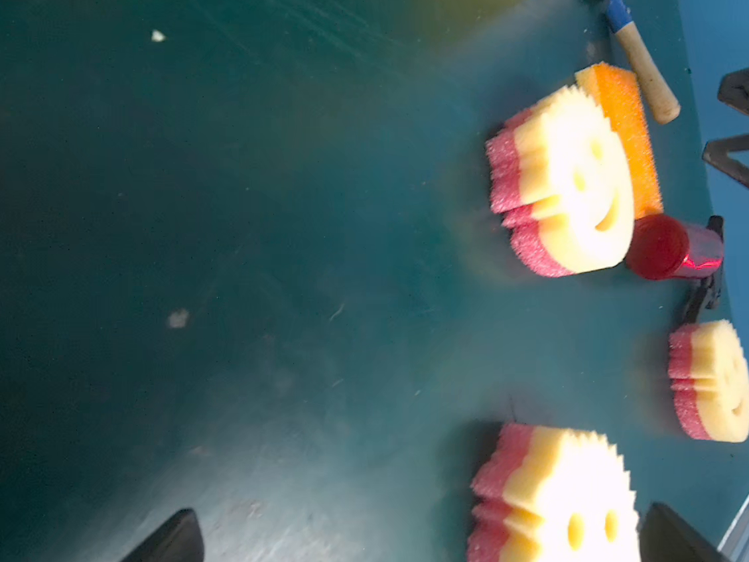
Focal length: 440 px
Hey, if someone wanted to slide the round smiley sponge at (551,555) so it lines up with the gripper, would they push it right or left in the photo? Answer: Left
Would you say the orange sponge at (609,82) is closer to the viewer than the round smiley sponge at (551,555), or farther from the viewer? Answer: Farther
Gripper stays still; the orange sponge at (609,82) moves. Left or right in the image to align? Answer: Left
I need the gripper to get away from the orange sponge at (609,82). In the image, should it go down or up? Answer: Down
In the image, to move the orange sponge at (609,82) to the round smiley sponge at (551,555), is the direction down or up? Answer: Down
